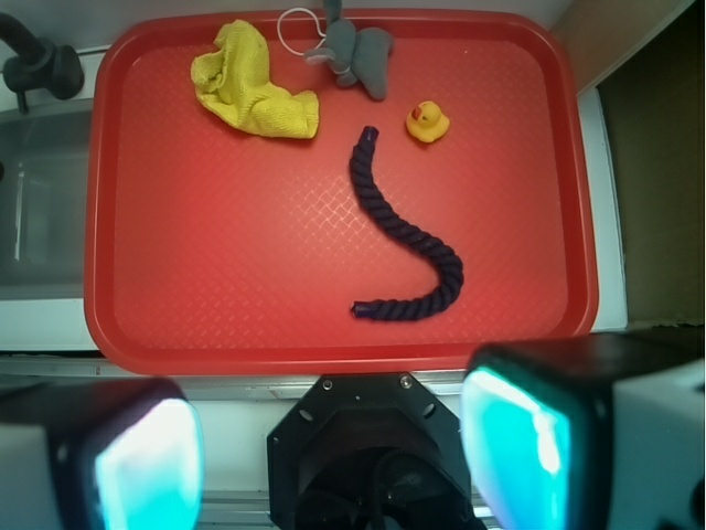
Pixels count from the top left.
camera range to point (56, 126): 31.7 centimetres
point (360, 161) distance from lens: 29.7 centimetres
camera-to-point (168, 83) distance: 31.0 centimetres
